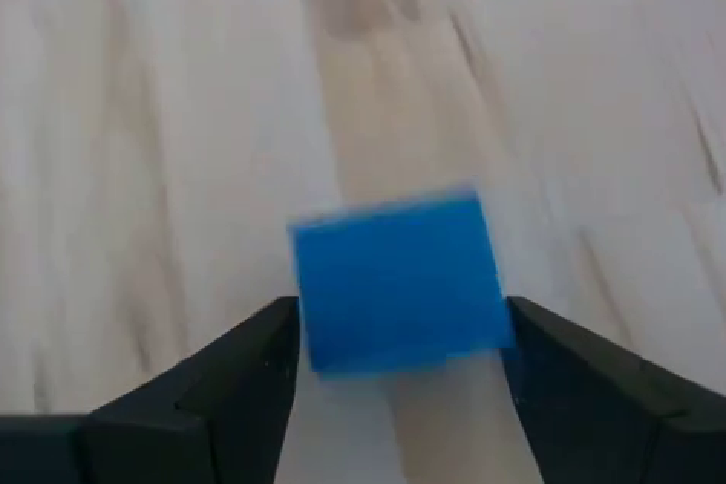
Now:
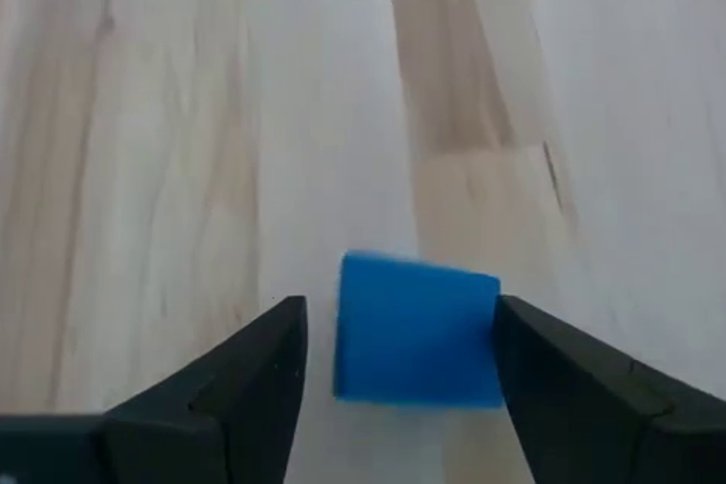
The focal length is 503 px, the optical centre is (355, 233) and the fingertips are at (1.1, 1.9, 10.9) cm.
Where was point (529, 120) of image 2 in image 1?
out of view
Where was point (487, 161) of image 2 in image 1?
[394, 41]
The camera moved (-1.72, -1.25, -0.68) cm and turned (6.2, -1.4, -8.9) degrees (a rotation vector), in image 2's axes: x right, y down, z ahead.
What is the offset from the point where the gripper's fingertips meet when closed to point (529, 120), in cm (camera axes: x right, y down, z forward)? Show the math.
In image 1: out of view, so can't triangulate
Estimated depth ~ 14.3 cm
Right of the camera = (x - centre x) * depth / focal length = (529 - 355) * 14.3 / 503 = 4.9 cm
Down from the camera = (y - centre y) * depth / focal length = (120 - 233) * 14.3 / 503 = -3.2 cm
Offset = (right, down, depth) - fingertips = (4.9, -3.2, 14.3) - (1.1, 1.9, 10.9) = (3.8, -5.1, 3.4) cm
Between the fingers? no
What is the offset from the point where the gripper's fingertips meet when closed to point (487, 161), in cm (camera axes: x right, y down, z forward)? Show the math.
In image 1: (394, 41)
Lens distortion: small
With the camera's turn undone = (394, 41) rotated by (-6.2, 1.4, 8.9) degrees = (429, 109)
Shift in x = 429 - 487 = -58 px
Pixels from centre = 429 - 355 = 74 px
Depth = (focal length * move right - pixels from centre * move ahead) / shift = (503 * (-1.72) - 74 * (-0.68)) / (-58) = (-865.16 - (-50.32)) / (-58) = -814.84 / (-58) = 14.0 cm
Right of the camera = (x - centre x) * depth / focal length = (487 - 355) * 14.0 / 503 = 3.7 cm
Down from the camera = (y - centre y) * depth / focal length = (161 - 233) * 14.0 / 503 = -2.0 cm
Offset = (right, down, depth) - fingertips = (3.7, -2.0, 14.0) - (1.1, 1.9, 10.9) = (2.6, -3.9, 3.1) cm
Between the fingers? no
